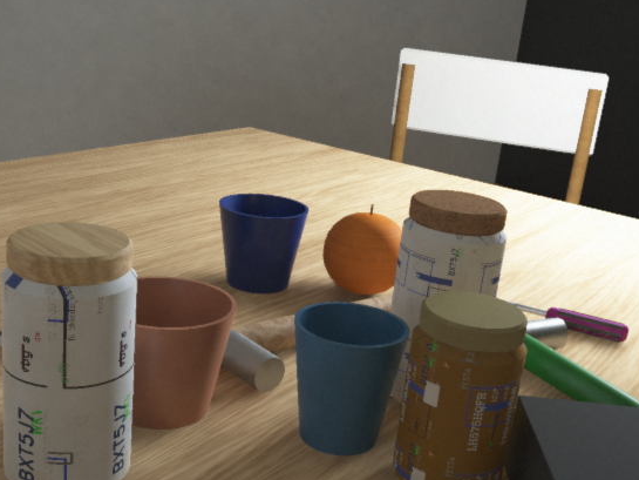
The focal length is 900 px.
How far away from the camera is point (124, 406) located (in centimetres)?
48.9

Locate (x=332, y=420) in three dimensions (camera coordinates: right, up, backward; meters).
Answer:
(0.008, -0.112, -0.552)

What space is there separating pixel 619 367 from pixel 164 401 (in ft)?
1.289

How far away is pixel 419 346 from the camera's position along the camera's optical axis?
50.8cm

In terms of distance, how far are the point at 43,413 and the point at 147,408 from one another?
0.106 m

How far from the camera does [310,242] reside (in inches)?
38.83

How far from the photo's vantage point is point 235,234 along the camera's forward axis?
801 millimetres

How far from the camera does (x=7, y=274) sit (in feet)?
1.513

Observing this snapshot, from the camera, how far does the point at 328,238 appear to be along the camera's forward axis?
0.830 m

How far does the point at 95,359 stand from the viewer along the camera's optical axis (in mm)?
461

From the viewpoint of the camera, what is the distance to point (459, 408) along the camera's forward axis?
49.8 cm

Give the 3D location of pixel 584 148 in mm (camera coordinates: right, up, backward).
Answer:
(539, 186, -1836)

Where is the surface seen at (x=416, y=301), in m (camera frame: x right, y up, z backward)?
(0.066, -0.041, -0.609)

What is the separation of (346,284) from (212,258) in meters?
0.153

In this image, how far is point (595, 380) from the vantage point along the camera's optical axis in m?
0.653
